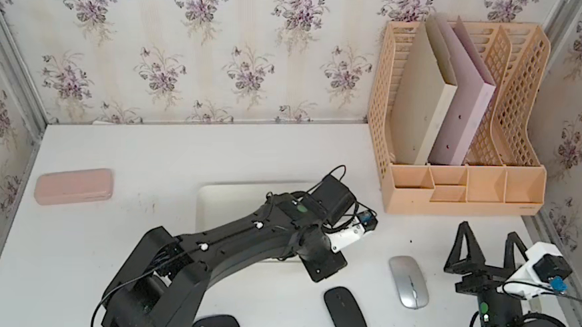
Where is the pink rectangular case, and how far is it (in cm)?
(97, 185), 109.0 cm
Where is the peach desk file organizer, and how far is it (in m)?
(502, 172), 1.024 m
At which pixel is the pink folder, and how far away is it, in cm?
(475, 86), 89.6 cm
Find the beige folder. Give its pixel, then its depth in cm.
(424, 83), 102.5 cm
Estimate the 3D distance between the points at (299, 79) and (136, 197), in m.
0.47
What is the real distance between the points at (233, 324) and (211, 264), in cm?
36.9
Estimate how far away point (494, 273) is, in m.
0.68
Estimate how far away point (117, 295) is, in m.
0.56
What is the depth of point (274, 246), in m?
0.64
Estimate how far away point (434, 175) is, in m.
1.02
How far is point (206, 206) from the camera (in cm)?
102.2
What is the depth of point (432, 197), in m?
1.01
